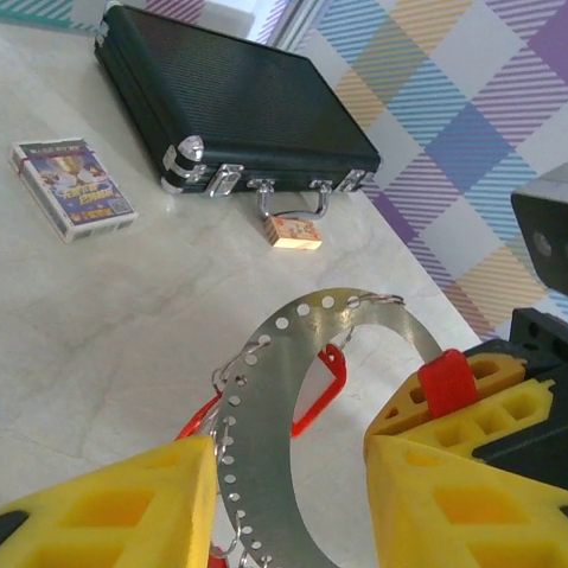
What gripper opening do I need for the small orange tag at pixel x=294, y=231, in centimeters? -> 3.2 centimeters
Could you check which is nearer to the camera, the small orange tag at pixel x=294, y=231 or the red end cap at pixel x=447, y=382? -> the red end cap
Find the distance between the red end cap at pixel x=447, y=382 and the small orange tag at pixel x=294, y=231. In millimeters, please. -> 346 millimeters
